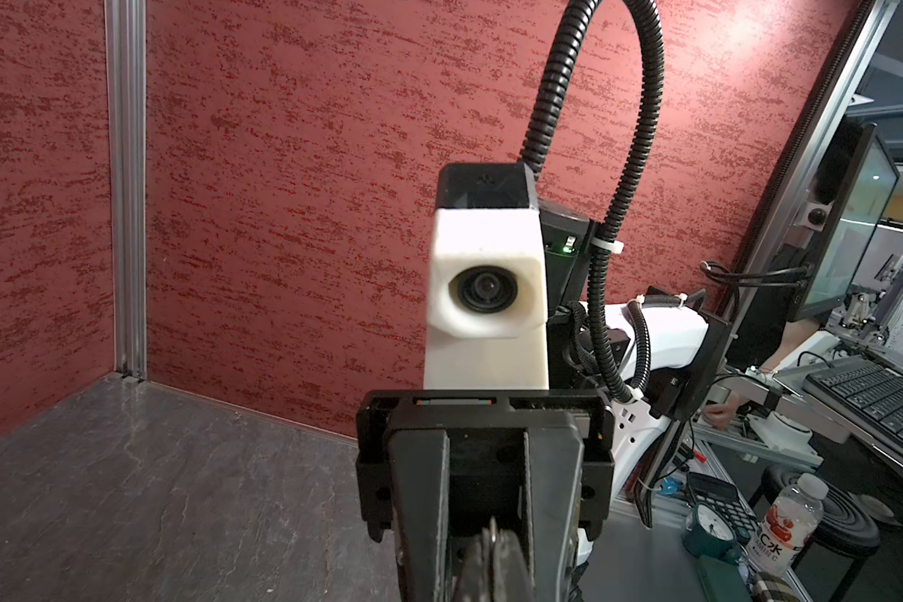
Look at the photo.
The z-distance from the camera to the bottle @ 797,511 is 0.718 m.
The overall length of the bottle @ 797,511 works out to 0.180 m.
